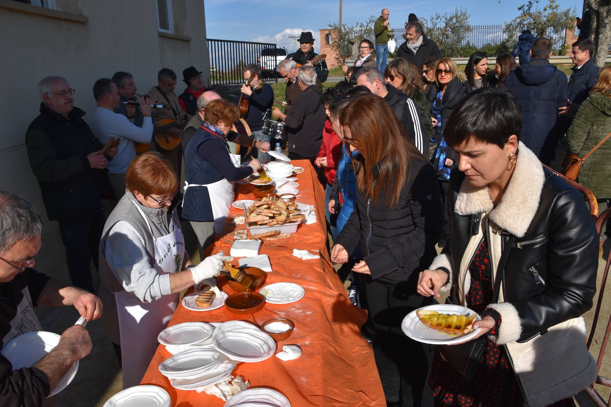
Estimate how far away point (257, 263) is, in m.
2.80
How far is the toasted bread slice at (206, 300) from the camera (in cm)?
227.5
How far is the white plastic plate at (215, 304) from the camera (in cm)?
231.4
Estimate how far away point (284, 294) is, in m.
2.45
